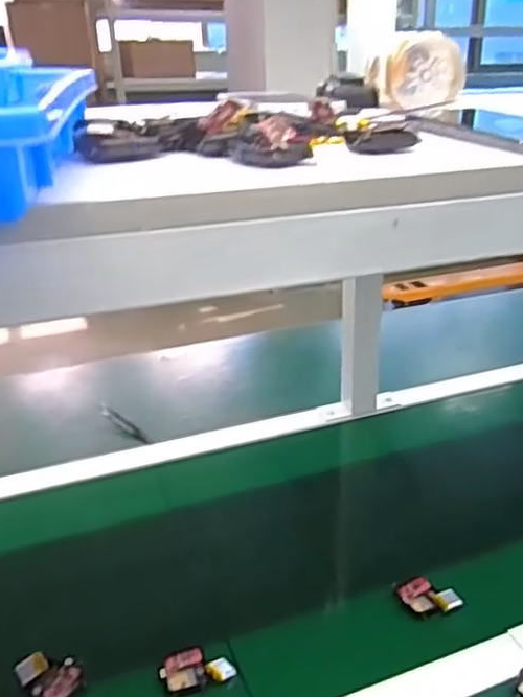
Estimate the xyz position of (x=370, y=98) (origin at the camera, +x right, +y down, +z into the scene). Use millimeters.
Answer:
(110, -242, 654)

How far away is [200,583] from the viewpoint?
2.022ft

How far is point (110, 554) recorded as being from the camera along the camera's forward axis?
63.2 cm

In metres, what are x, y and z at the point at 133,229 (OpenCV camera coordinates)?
(-0.059, -0.056, 0.327)

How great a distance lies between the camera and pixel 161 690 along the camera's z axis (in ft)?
1.77

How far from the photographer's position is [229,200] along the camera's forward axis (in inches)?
14.00

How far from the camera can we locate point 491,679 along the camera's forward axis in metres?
0.53

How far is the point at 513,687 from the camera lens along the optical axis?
1.649ft

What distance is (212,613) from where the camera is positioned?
1.972 ft

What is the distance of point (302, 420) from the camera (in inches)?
36.03

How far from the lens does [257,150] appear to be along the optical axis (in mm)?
375

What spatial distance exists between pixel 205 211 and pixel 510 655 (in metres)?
0.46

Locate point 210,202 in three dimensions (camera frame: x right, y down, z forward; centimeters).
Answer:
(-2.4, -7.4, 34.8)
